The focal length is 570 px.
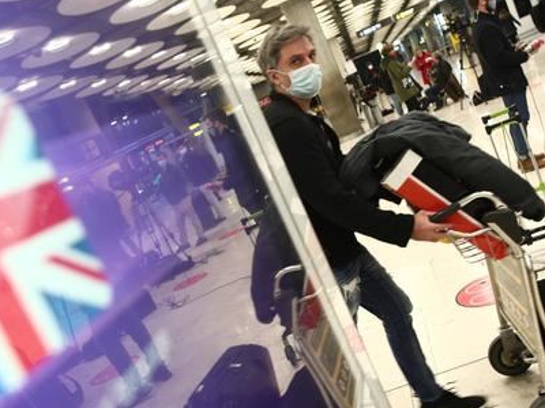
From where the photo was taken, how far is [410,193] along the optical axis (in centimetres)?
184

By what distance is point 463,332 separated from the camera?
2923 millimetres

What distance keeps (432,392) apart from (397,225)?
2.66ft

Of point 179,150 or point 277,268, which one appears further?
point 277,268

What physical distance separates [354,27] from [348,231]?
109 ft

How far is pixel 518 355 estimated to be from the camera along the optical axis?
7.68 feet

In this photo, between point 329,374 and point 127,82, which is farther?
point 329,374

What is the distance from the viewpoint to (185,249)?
1.09 meters

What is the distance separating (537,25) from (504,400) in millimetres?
8585

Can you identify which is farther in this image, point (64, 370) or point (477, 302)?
point (477, 302)

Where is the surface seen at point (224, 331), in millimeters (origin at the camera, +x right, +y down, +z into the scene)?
(-106, 280, 1239)

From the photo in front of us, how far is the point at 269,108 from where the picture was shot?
1991 mm

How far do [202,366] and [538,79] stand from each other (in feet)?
36.0

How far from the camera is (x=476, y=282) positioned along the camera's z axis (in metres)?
3.46

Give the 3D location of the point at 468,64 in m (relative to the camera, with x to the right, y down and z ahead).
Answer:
(6.53, -4.65, 18.99)

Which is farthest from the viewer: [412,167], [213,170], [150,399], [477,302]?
[477,302]

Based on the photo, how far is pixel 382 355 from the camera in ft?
10.3

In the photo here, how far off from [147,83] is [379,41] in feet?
149

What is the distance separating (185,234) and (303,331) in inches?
21.7

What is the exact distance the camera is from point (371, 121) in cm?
1591

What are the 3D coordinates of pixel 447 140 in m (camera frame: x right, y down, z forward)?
(0.57, -0.20, 1.83)

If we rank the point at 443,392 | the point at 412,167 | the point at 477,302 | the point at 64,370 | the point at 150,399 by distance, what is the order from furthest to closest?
the point at 477,302 > the point at 443,392 > the point at 412,167 > the point at 150,399 > the point at 64,370

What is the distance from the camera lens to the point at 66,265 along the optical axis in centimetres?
65
